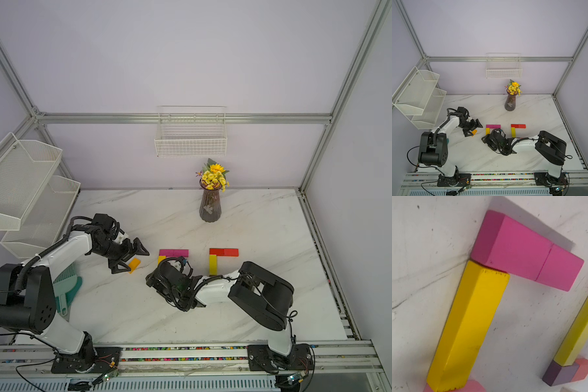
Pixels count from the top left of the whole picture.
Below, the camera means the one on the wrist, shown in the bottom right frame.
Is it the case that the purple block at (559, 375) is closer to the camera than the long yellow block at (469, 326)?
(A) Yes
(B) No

B

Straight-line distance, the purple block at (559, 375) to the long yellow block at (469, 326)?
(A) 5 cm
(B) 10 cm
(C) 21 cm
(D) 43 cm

C

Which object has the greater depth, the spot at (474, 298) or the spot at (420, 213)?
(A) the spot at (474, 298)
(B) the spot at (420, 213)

A

